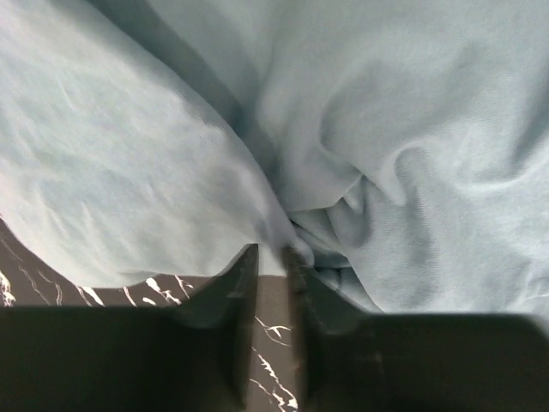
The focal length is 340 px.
(1) Is the point at x=241, y=86 further away from the camera than the point at x=374, y=112?
Solution: Yes
(2) From the camera, how far is the point at x=366, y=166?
Solution: I'd say 14.7 centimetres.
(3) With the point at x=52, y=237 as zero, what's the depth of the point at x=280, y=285?
Solution: That's about 4.0 centimetres.
(4) Range to the point at x=523, y=221?
Solution: Estimated at 14.7 centimetres.
(5) What's the camera depth reading for the point at x=346, y=264?
Solution: Looks like 17.1 centimetres.
(6) I'd like to know the distance between the point at x=280, y=285 and the point at x=366, y=166.
Solution: It comes to 10.0 centimetres.
